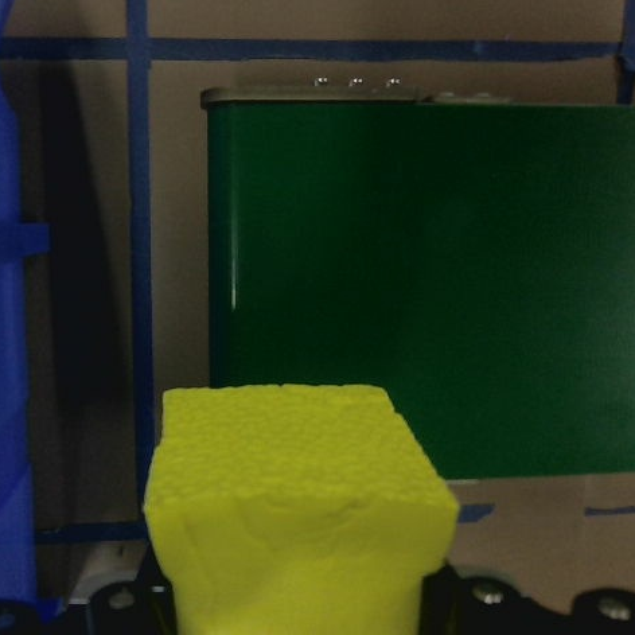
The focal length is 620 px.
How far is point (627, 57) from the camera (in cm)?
30.4
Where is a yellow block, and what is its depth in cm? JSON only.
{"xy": [296, 507], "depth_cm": 11.4}
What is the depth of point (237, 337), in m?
0.243
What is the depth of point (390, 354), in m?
0.246
